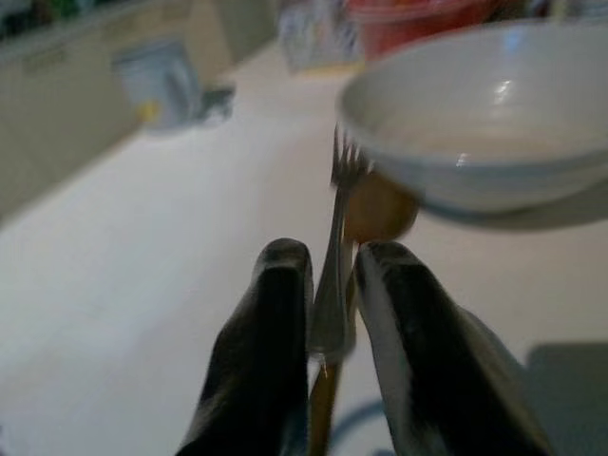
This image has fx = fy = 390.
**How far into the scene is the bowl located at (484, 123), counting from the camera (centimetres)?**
23.0 centimetres

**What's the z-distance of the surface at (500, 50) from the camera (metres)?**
0.229 metres

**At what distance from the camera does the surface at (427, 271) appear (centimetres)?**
8.1 centimetres

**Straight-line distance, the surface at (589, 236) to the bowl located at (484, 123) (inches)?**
3.4 inches

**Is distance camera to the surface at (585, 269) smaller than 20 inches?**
yes

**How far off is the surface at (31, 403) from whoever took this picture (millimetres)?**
181 millimetres

